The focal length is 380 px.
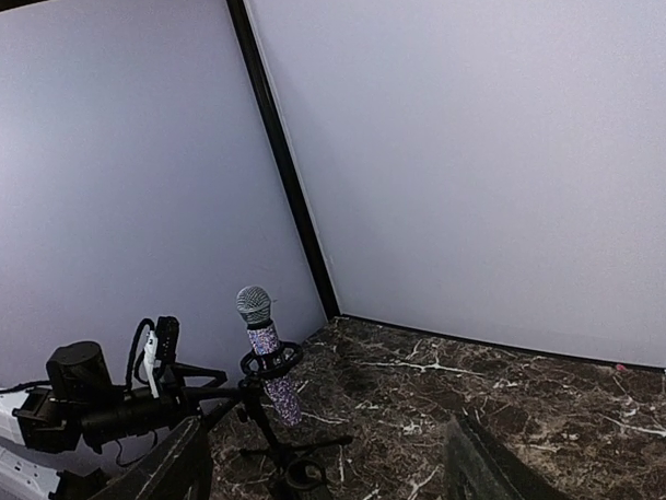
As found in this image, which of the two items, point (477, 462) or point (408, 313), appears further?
point (408, 313)

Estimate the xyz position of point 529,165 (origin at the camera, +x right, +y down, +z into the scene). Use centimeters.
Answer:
(31.3, -13.3, 53.0)

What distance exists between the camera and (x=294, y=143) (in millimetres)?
880

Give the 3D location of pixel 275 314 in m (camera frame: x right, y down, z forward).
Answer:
(-0.144, 0.161, 0.920)

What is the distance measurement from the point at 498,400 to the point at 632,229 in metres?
0.35

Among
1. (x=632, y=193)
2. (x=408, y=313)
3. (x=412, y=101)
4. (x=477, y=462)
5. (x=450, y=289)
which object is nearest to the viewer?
(x=477, y=462)

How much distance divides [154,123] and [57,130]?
20.7 cm

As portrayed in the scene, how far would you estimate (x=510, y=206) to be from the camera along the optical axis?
582mm

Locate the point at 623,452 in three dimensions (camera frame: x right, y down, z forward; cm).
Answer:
(40.4, 28.0, 35.7)

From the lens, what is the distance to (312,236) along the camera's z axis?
96.3 centimetres

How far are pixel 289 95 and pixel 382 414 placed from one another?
709 mm

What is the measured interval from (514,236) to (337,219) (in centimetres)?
42.4

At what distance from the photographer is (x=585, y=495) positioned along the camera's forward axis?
1.092ft

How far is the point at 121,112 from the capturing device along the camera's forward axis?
2.087 ft

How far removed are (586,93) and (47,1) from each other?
3.209 ft

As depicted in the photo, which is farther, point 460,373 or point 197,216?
point 197,216

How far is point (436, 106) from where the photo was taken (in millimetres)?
599

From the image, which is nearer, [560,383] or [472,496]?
[472,496]

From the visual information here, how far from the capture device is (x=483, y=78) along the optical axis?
0.52 m

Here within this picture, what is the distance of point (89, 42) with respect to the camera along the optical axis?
564mm

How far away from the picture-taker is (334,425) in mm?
617

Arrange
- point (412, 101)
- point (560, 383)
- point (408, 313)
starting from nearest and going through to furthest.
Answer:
point (560, 383), point (412, 101), point (408, 313)

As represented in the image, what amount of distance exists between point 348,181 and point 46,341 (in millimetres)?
709
